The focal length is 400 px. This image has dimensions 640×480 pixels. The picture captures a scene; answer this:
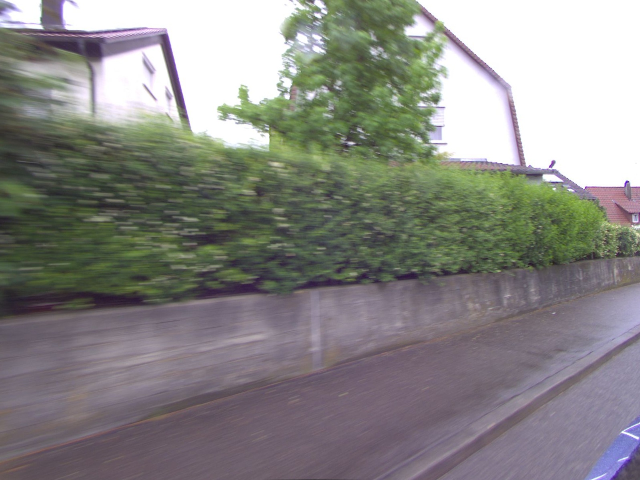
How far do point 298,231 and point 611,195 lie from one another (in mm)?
62933

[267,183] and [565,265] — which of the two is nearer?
[267,183]

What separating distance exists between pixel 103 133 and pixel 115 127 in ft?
0.35

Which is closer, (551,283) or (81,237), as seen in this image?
(81,237)

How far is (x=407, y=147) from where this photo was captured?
572 cm

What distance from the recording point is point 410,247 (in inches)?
206

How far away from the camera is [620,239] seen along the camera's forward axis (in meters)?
12.6

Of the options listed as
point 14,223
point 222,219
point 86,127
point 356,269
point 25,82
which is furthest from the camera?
point 356,269

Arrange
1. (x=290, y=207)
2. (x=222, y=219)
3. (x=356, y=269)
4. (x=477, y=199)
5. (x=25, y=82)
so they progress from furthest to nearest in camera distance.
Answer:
(x=477, y=199), (x=356, y=269), (x=290, y=207), (x=222, y=219), (x=25, y=82)

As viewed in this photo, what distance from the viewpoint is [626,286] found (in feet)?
39.8

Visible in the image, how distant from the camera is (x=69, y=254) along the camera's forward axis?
9.18 ft

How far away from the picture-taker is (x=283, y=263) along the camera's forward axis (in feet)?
13.6

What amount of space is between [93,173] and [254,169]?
4.56 feet

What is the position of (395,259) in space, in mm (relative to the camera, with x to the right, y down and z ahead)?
(955, 230, 5053)

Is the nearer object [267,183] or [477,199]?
[267,183]

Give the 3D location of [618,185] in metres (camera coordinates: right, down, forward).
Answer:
(40.70, -7.13, 54.54)

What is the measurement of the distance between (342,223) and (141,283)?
221 cm

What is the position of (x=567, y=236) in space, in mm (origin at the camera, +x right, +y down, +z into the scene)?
(5396, -70, 8748)

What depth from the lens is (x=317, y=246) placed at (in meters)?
4.27

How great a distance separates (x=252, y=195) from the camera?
3790mm

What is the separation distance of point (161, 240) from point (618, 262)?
45.2ft

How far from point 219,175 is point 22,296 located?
1.73 metres

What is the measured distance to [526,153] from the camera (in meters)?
15.4
